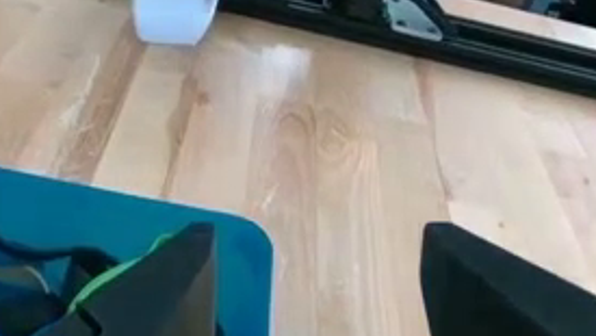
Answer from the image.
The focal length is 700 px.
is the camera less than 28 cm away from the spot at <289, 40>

Nope

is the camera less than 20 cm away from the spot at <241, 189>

Nope

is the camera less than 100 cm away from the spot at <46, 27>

Yep

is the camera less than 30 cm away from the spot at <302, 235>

Nope

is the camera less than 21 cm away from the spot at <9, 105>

Nope

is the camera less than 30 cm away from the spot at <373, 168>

Nope

